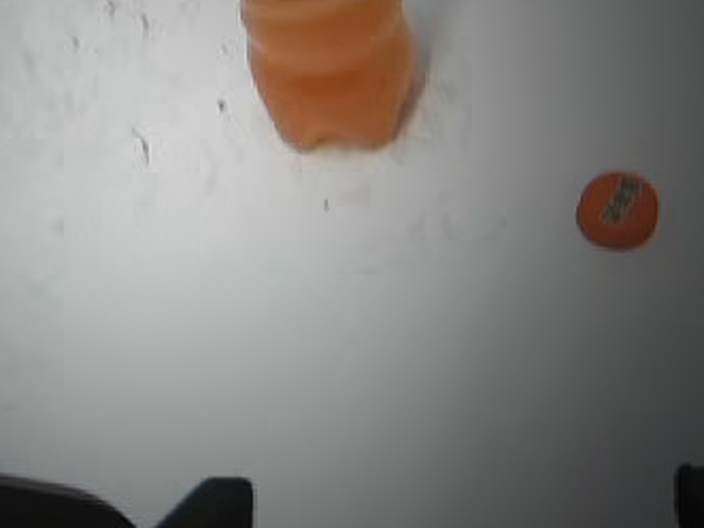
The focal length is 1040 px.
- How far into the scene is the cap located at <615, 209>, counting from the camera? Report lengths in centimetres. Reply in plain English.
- The estimated depth of the cap located at <615, 209> from the camera is 36.8cm.
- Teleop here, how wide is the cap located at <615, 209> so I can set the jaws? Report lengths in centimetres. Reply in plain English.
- Measured across, the cap located at <615, 209> comes to 3.0cm.
